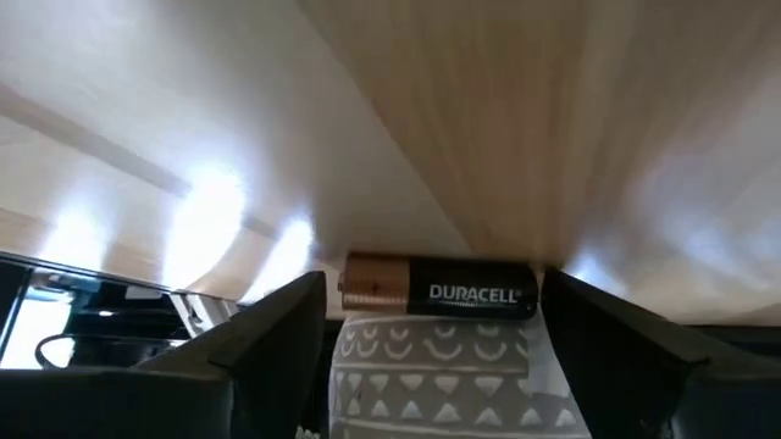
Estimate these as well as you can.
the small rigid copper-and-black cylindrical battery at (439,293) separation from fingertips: 0.9 centimeters
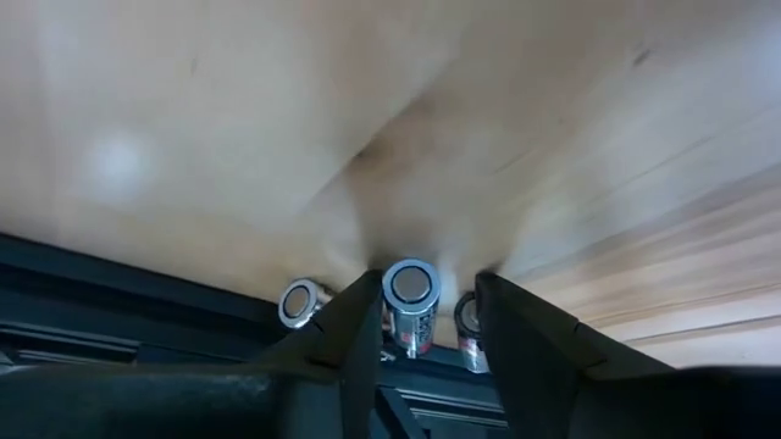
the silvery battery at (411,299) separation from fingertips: 1.2 centimeters
